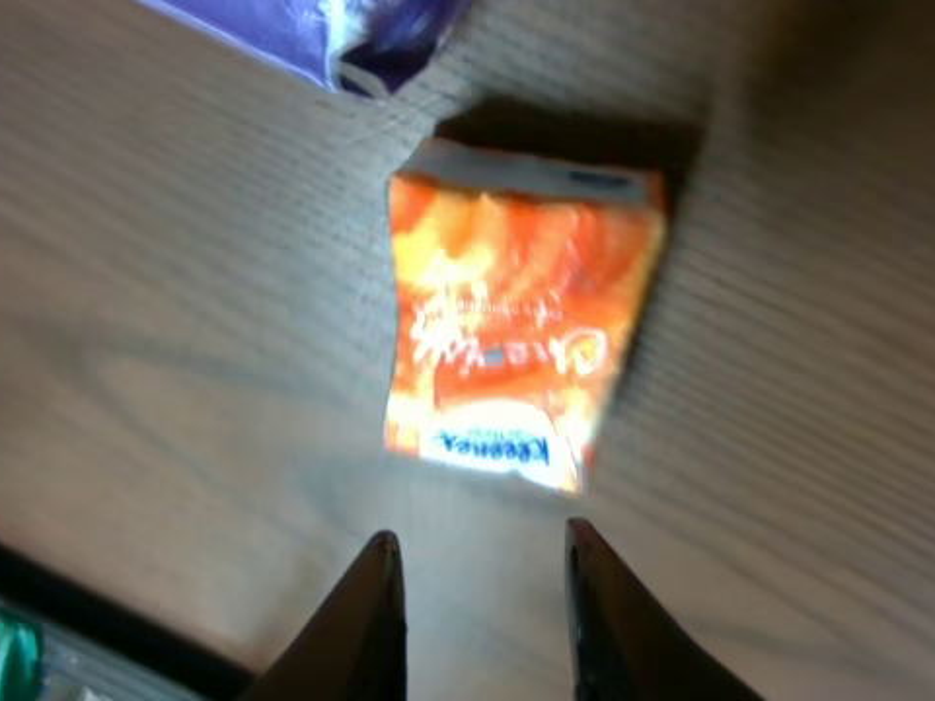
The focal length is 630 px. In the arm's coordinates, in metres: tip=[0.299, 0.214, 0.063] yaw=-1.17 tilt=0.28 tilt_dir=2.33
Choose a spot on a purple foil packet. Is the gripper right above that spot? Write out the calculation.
Purple foil packet: pixel (357, 45)
Spot straight below the gripper: (528, 396)
Error right in the image ≈ -0.022 m
Error up in the image ≈ 0.070 m
Image right, in the arm's axes = (cos(yaw), sin(yaw)) = (cos(-1.17), sin(-1.17)) = (0.390, -0.921)
Image up, in the arm's axes = (-sin(yaw), cos(yaw)) = (0.921, 0.390)
Move = error right · image right + error up · image up = -0.022 · (0.390, -0.921) + 0.070 · (0.921, 0.390) = (0.056, 0.048) m
Target = tip + move = (0.299, 0.214) + (0.056, 0.048) = (0.355, 0.262) m
Length of the move = √(0.056² + 0.048²) = 0.074 m
Lined up (within 0.02 m)? 0.074 ≥ 0.02, so no
